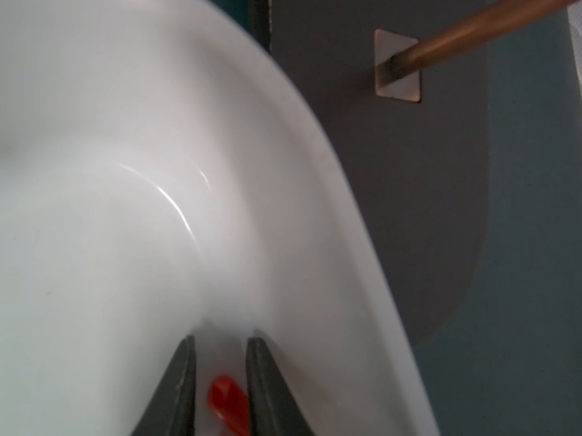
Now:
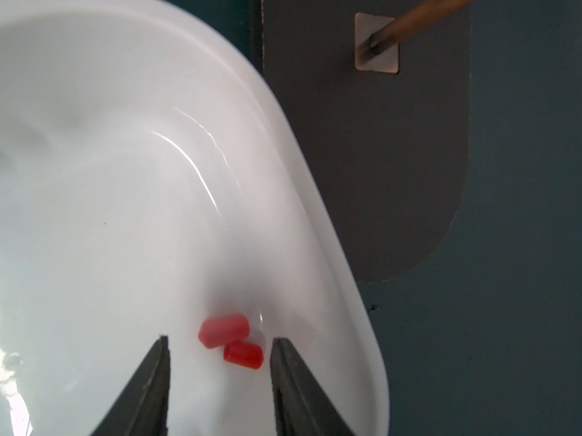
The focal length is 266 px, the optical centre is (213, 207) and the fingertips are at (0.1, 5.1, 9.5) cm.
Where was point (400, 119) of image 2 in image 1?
[421, 154]
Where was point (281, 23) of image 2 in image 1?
[294, 32]
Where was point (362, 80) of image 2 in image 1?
[382, 107]
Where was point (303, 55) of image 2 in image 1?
[319, 74]
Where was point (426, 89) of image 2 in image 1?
[446, 122]
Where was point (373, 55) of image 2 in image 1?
[393, 79]
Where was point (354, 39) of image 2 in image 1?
[374, 60]
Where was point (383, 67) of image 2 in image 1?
[404, 95]
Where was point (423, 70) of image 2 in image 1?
[444, 101]
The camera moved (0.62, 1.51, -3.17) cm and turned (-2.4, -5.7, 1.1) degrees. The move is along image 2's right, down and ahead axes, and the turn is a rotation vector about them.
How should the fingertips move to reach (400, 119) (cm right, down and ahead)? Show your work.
Match in image 1: (421, 154)
Lens distortion: small
With the camera's turn undone = (421, 154) rotated by (2.4, 5.7, -1.1) degrees = (469, 132)
Parallax in x = 469 - 400 = 69 px
Pixels from centre = 469 - 213 = 256 px
Depth = (focal length × move right - pixels from centre × move ahead) / parallax = (266 × 0.62 - 256 × (-3.17)) / 69 = (164.92 - (-811.52)) / 69 = 976.44 / 69 = 14.2 cm
Right of the camera ≈ 10.0 cm
Down from the camera ≈ -4.4 cm
Offset = (right, down, depth) - fingertips = (10.0, -4.4, 14.2) - (0.1, 5.1, 9.5) = (9.9, -9.5, 4.7) cm
Would the fingertips close on that exact spot? no
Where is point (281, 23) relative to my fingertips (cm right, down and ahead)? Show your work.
Match in image 1: (294, 32)
Lens distortion: small
With the camera's turn undone = (294, 32) rotated by (2.4, 5.7, -1.1) degrees = (323, 7)
Parallax in x = 323 - 281 = 42 px
Pixels from centre = 323 - 213 = 110 px
Depth = (focal length × move right - pixels from centre × move ahead) / parallax = (266 × 0.62 - 110 × (-3.17)) / 42 = (164.92 - (-348.7)) / 42 = 513.62 / 42 = 12.2 cm
Right of the camera ≈ 3.1 cm
Down from the camera ≈ -7.9 cm
Offset = (right, down, depth) - fingertips = (3.1, -7.9, 12.2) - (0.1, 5.1, 9.5) = (3.0, -13.0, 2.7) cm
Would the fingertips close on that exact spot? no
